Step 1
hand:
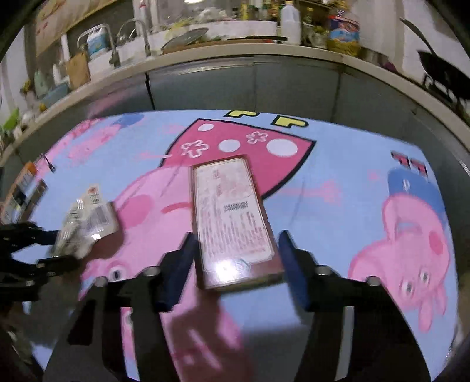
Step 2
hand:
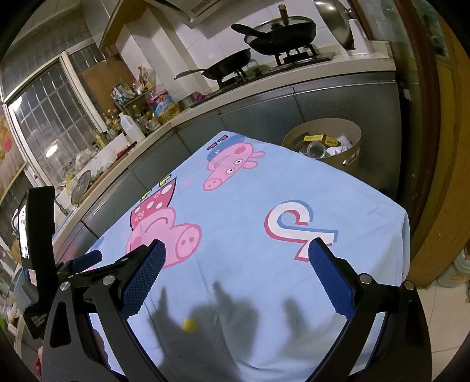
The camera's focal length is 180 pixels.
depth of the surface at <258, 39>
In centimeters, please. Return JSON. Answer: {"value_cm": 49.9}
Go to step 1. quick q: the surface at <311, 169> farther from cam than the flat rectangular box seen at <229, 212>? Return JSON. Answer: {"value": true}
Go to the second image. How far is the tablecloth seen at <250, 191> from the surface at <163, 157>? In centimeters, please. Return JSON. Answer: {"value_cm": 81.8}
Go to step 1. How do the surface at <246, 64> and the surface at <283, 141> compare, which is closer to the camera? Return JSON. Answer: {"value": "surface at <283, 141>"}
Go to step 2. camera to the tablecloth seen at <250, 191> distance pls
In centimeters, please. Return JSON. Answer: {"value_cm": 33.6}
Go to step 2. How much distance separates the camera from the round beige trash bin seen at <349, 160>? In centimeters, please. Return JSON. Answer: {"value_cm": 34.0}
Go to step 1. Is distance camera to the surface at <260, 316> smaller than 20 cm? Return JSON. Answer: {"value": true}
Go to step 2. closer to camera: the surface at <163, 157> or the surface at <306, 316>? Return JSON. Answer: {"value": "surface at <306, 316>"}
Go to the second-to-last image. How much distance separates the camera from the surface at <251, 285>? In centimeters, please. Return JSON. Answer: {"value_cm": 12.4}
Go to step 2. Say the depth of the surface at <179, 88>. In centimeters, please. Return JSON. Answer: {"value_cm": 125.6}
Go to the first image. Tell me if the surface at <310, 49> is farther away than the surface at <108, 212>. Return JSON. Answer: {"value": true}
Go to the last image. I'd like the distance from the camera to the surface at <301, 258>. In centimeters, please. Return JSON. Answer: {"value_cm": 20.7}
